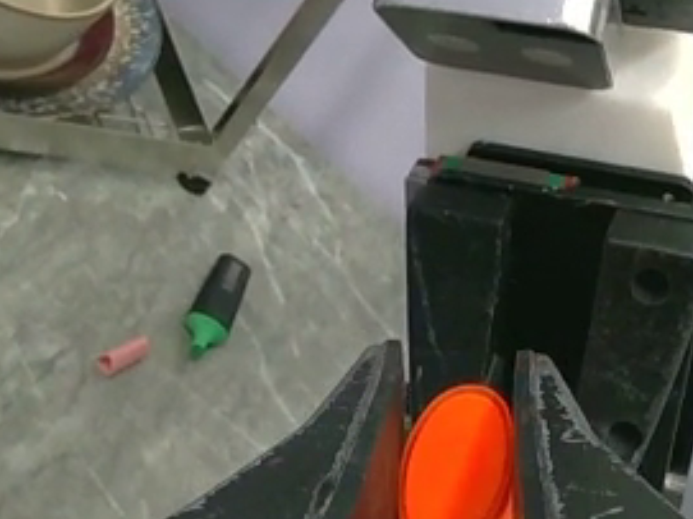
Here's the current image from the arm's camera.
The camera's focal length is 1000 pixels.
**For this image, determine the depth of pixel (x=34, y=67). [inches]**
24.5 inches

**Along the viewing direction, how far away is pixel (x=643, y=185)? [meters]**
0.203 meters

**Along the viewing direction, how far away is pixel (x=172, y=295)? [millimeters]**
643 millimeters

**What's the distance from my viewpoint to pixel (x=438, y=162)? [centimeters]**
21.4 centimeters

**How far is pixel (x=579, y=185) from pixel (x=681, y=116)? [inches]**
1.0 inches

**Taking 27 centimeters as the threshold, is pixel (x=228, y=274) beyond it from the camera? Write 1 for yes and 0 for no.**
1

